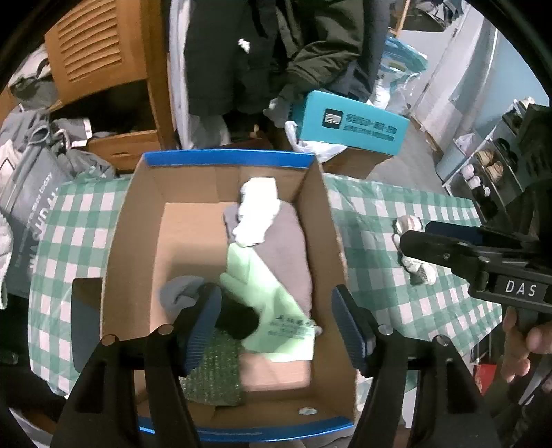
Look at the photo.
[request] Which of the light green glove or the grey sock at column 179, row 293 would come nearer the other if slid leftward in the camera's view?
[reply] the light green glove
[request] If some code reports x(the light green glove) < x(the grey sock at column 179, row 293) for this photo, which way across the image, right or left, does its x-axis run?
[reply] left
